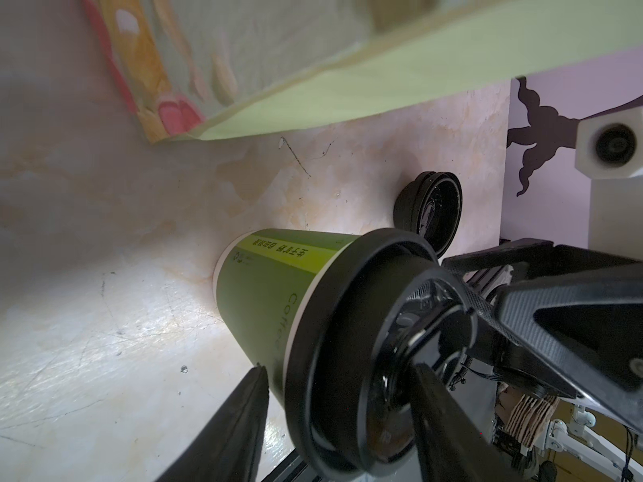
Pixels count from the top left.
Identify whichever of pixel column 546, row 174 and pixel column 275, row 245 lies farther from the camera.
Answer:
pixel column 546, row 174
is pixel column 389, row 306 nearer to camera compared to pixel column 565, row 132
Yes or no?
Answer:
yes
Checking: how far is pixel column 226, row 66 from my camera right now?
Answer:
5.7 centimetres
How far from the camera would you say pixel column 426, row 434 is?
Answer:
8.0 centimetres
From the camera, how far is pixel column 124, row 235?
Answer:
13.8 centimetres
